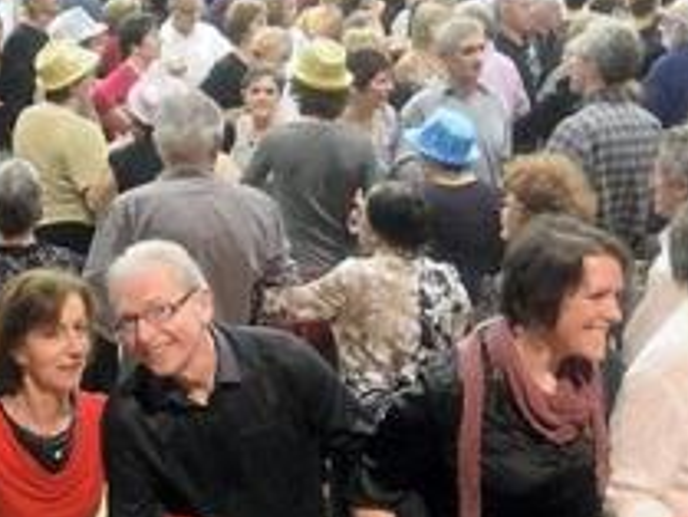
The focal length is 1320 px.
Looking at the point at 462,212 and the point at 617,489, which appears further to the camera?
the point at 462,212

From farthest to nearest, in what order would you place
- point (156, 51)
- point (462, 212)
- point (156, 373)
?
1. point (156, 51)
2. point (462, 212)
3. point (156, 373)

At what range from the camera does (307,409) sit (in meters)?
2.35

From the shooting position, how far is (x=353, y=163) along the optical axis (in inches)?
157

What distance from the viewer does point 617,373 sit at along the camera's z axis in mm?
3785

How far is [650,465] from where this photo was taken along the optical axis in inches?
91.5

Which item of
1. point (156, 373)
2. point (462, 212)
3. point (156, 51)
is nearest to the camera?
point (156, 373)

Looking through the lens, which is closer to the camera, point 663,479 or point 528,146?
point 663,479

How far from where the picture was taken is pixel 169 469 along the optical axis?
2.26 m

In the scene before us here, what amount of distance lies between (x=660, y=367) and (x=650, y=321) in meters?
0.87

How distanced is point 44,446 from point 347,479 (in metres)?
0.58

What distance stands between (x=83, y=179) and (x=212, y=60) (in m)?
2.03

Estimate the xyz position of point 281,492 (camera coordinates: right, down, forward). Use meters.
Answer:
(-0.11, 0.42, 2.33)

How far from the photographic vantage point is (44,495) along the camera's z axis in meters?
2.24

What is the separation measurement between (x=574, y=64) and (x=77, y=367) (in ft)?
9.61

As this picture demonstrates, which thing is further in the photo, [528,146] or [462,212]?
[528,146]

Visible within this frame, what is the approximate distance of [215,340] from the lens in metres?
2.28

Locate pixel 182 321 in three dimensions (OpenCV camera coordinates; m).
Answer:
(-0.27, 0.10, 2.18)

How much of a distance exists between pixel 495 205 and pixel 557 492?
1.51m

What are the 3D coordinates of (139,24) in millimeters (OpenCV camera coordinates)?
(-933, -1059, 5983)

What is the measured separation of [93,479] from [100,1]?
6.53m

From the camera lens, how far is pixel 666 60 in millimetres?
5862

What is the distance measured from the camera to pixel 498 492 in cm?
227
